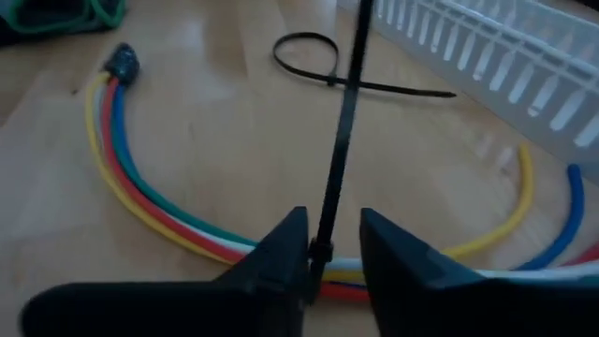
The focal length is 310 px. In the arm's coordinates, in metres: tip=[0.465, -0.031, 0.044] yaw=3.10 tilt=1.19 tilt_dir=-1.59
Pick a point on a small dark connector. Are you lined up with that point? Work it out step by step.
Small dark connector: at (122, 65)
Going straight down, the gripper lands at: (329, 264)
Gap right in the picture ~ -0.148 m
Gap up in the picture ~ 0.157 m
Picture right, in the arm's axes = (cos(yaw), sin(yaw)) = (cos(3.10), sin(3.10)) = (-0.999, 0.042)
Picture up, in the arm's axes = (-sin(yaw), cos(yaw)) = (-0.042, -0.999)
Move = gap right * picture right + gap up * picture up = -0.148 * (-0.999, 0.042) + 0.157 * (-0.042, -0.999) = (0.141, -0.163) m
New position = tip + move = (0.465, -0.031) + (0.141, -0.163) = (0.606, -0.194) m
Length of the move = sqrt(0.141**2 + (-0.163)**2) = 0.216 m
Lined up (within 0.02 m)? 0.216 >= 0.02, so no
